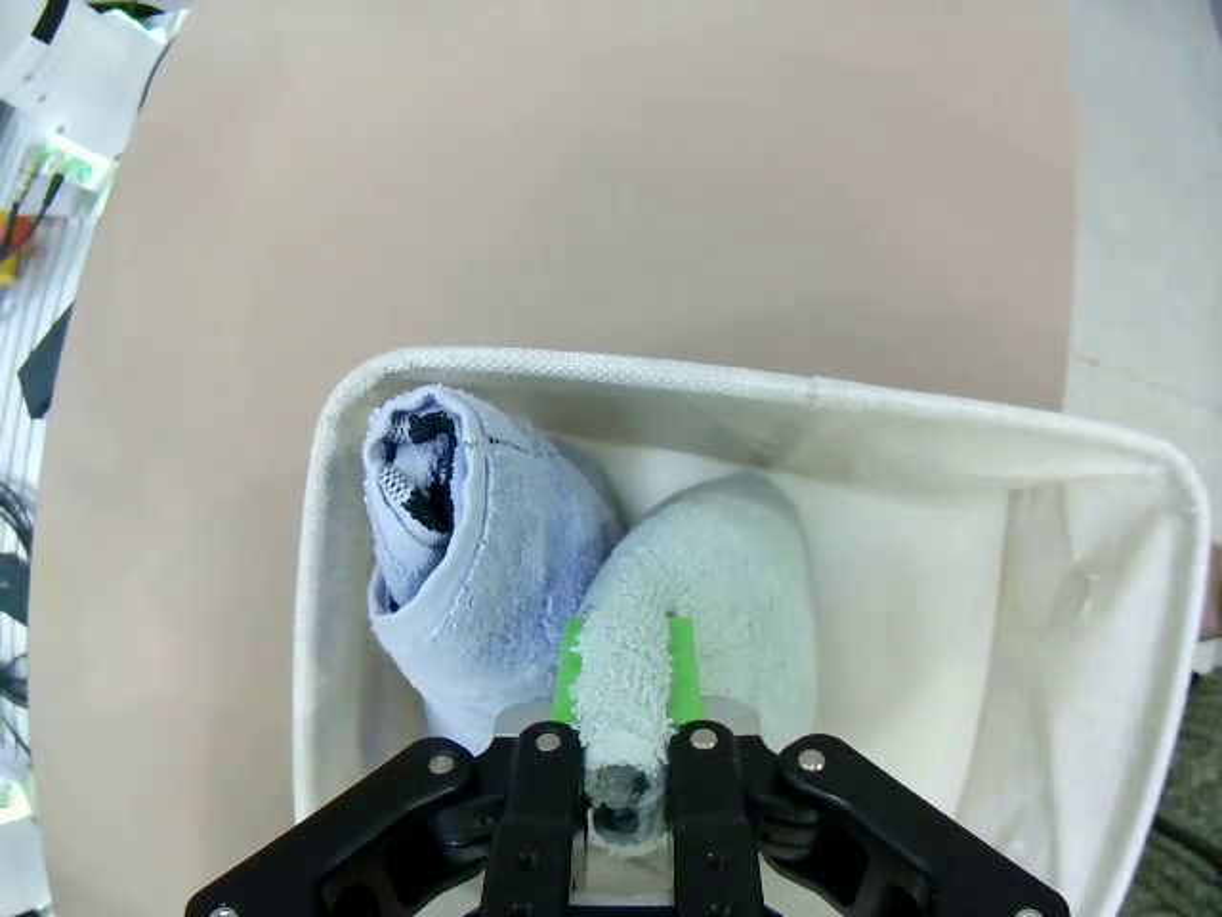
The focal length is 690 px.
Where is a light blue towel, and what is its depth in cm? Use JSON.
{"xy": [493, 533], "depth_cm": 14.4}
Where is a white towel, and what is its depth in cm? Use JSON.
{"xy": [715, 558], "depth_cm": 17.2}
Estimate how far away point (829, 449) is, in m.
0.241
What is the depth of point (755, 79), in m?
0.321
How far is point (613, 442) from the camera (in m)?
0.312
